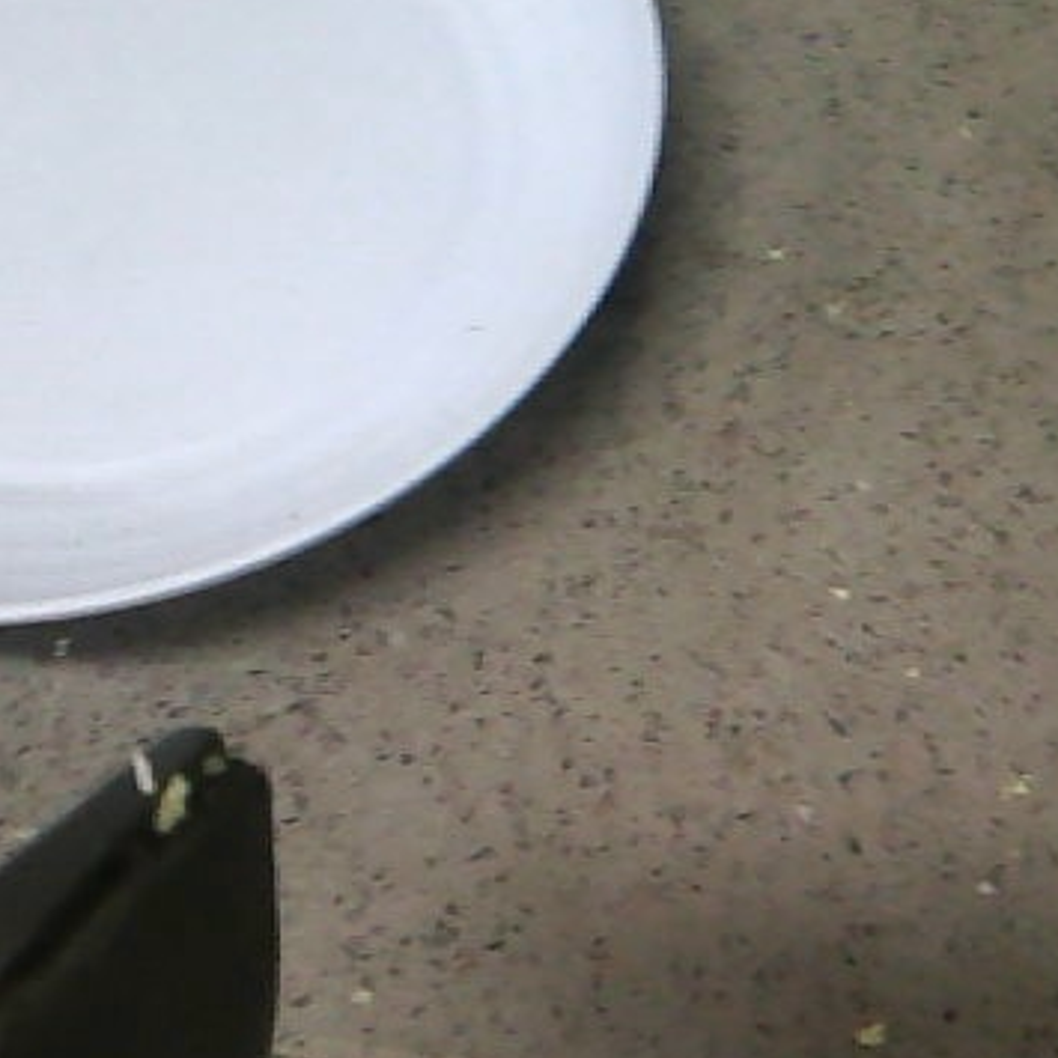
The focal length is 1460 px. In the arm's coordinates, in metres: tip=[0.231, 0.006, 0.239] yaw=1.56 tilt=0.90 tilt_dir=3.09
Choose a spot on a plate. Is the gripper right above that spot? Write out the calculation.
Plate: pixel (189, 96)
Spot straight below the gripper: (653, 1055)
Gap right in the picture: about -0.095 m
Gap up in the picture: about 0.184 m
Picture right, in the arm's axes = (cos(yaw), sin(yaw)) = (cos(1.56), sin(1.56)) = (0.011, 1.000)
Picture up, in the arm's axes = (-sin(yaw), cos(yaw)) = (-1.000, 0.011)
Move = gap right * picture right + gap up * picture up = -0.095 * (0.011, 1.000) + 0.184 * (-1.000, 0.011) = (-0.185, -0.093) m
Goal = tip + move = (0.231, 0.006) + (-0.185, -0.093) = (0.046, -0.087) m
Length of the move = sqrt((-0.185)^2 + (-0.093)^2) = 0.207 m
Lined up (within 0.02 m)? 0.207 >= 0.02, so no
